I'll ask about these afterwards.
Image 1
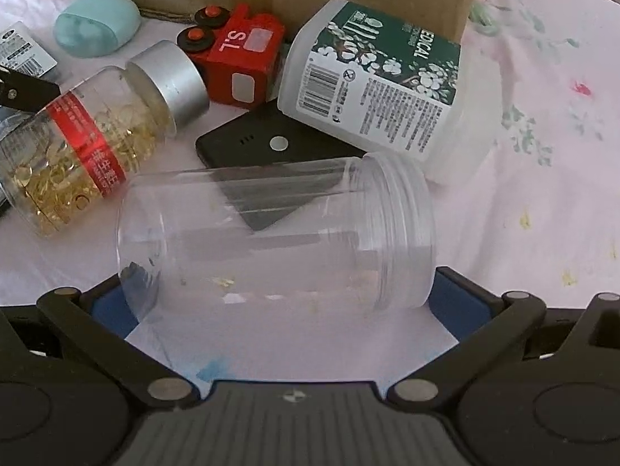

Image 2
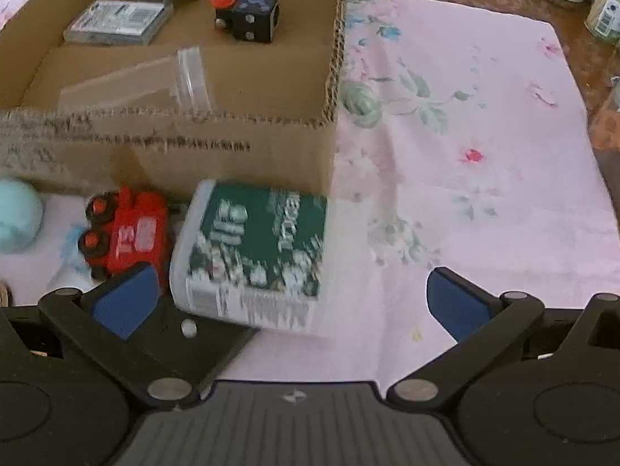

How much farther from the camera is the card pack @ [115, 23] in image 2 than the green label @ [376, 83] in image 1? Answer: 17.0 cm.
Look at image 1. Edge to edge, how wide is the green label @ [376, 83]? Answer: 5.5 cm.
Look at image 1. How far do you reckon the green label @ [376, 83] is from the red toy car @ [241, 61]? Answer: 6.6 cm.
